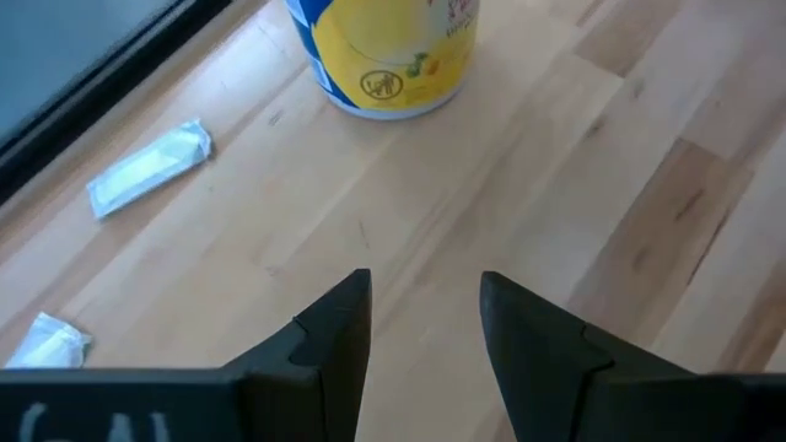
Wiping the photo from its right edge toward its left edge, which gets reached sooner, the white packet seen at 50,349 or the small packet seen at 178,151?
The small packet.

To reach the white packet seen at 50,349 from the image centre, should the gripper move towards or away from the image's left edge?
Towards.

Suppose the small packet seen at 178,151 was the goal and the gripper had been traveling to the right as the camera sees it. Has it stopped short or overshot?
Overshot.

